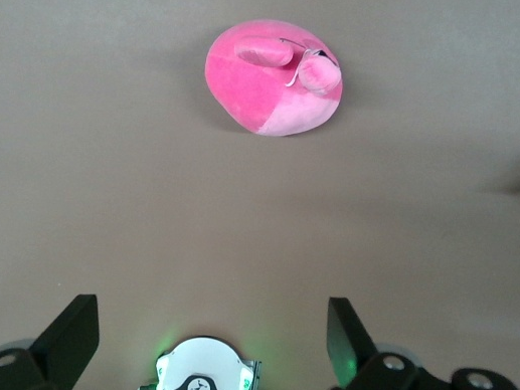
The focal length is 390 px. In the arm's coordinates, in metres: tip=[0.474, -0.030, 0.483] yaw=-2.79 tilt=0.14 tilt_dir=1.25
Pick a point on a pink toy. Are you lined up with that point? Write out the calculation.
Pink toy: at (273, 74)
Where the gripper would land: (257, 155)
Gap right in the picture ≈ 0.025 m
Gap up in the picture ≈ 0.118 m
Picture right, in the arm's axes = (cos(yaw), sin(yaw)) = (cos(-2.79), sin(-2.79)) = (-0.939, -0.344)
Picture up, in the arm's axes = (-sin(yaw), cos(yaw)) = (0.344, -0.939)
Move = gap right · picture right + gap up · picture up = 0.025 · (-0.939, -0.344) + 0.118 · (0.344, -0.939) = (0.017, -0.119) m
New position = tip + move = (0.474, -0.030) + (0.017, -0.119) = (0.491, -0.149) m
Length of the move = √(0.017² + (-0.119)²) = 0.120 m
Lined up (within 0.02 m)? 0.120 ≥ 0.02, so no
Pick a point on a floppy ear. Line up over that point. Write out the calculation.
Floppy ear: at (260, 50)
Where the gripper would land: (257, 155)
Gap right in the picture ≈ 0.011 m
Gap up in the picture ≈ 0.141 m
Picture right, in the arm's axes = (cos(yaw), sin(yaw)) = (cos(-2.79), sin(-2.79)) = (-0.939, -0.344)
Picture up, in the arm's axes = (-sin(yaw), cos(yaw)) = (0.344, -0.939)
Move = gap right · picture right + gap up · picture up = 0.011 · (-0.939, -0.344) + 0.141 · (0.344, -0.939) = (0.038, -0.136) m
New position = tip + move = (0.474, -0.030) + (0.038, -0.136) = (0.512, -0.166) m
Length of the move = √(0.038² + (-0.136)²) = 0.141 m
Already lined up (within 0.02 m)? 0.141 ≥ 0.02, so no
